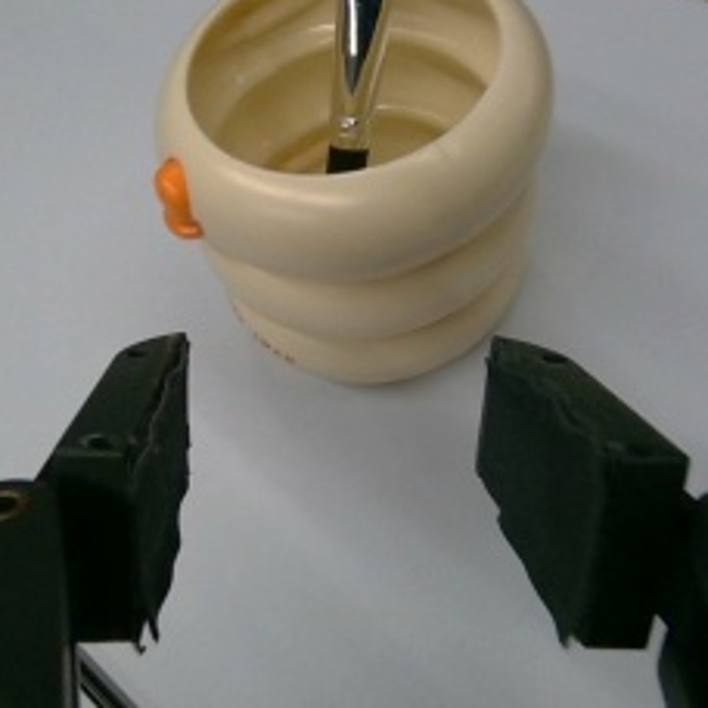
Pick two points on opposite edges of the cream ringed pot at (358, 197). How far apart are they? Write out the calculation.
Real size ≈ 9.1 cm
Edges: (156, 173), (535, 173)
Apparent size = 535 - 156 = 379 px
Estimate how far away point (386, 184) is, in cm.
14.6
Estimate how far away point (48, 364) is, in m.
0.263
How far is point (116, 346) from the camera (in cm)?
25.9
